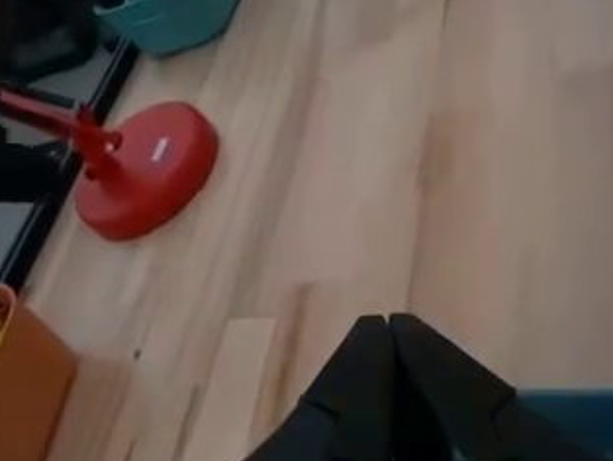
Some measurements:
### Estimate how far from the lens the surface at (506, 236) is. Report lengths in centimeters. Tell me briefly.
Relative to the camera, the surface at (506, 236) sits at a depth of 38.6 cm.

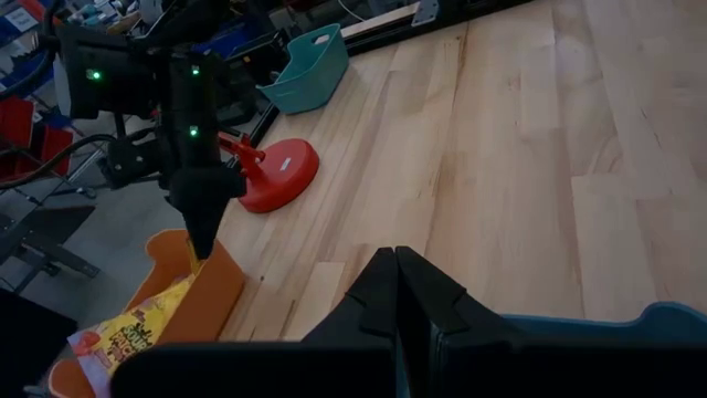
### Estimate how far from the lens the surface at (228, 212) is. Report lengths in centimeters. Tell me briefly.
Relative to the camera, the surface at (228, 212) sits at a depth of 59.6 cm.

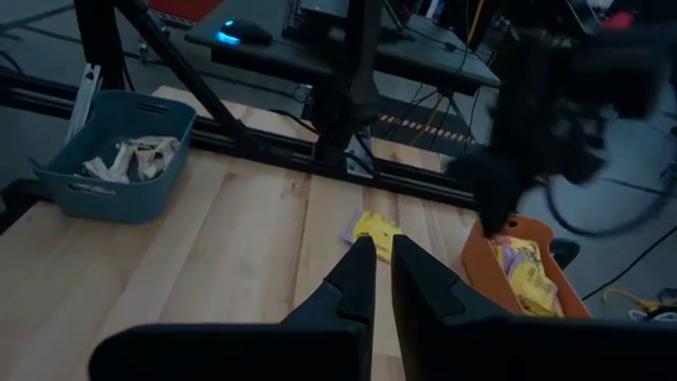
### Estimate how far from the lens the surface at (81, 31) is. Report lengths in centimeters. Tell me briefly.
Relative to the camera, the surface at (81, 31) sits at a depth of 46.5 cm.

